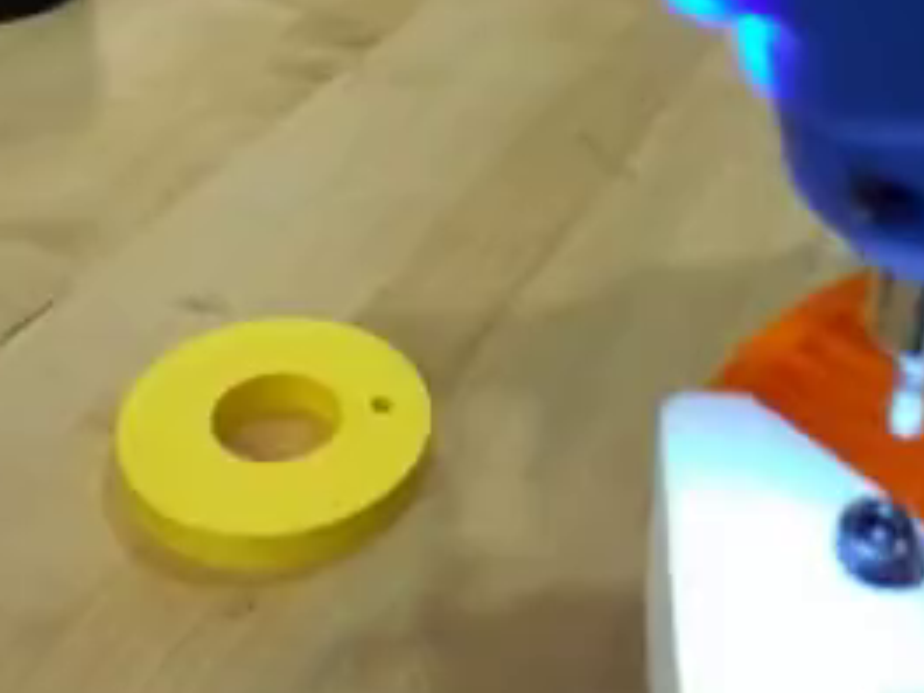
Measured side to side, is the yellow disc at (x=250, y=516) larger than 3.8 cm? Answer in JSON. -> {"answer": true}
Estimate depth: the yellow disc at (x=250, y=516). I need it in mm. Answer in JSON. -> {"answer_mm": 337}
